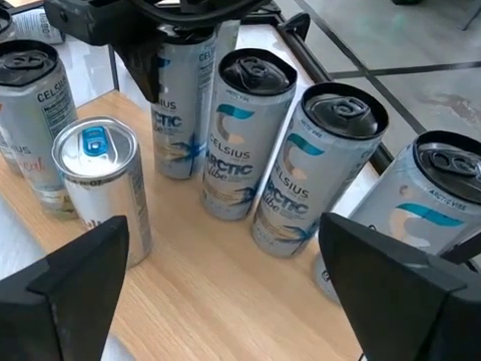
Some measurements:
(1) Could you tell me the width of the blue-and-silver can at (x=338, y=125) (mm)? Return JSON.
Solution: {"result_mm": 51}
